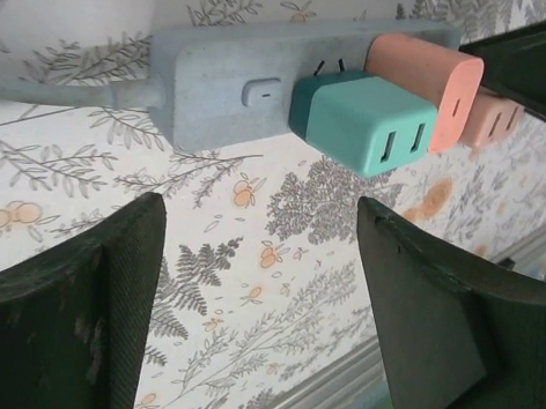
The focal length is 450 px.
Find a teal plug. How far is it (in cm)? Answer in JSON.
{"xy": [367, 123], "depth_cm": 16.0}
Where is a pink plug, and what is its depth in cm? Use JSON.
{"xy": [495, 116], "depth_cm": 20.4}
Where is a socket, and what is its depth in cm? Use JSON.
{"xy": [228, 76], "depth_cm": 16.5}
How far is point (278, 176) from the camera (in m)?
0.252
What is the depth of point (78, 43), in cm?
15.9
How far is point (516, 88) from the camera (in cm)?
19.9
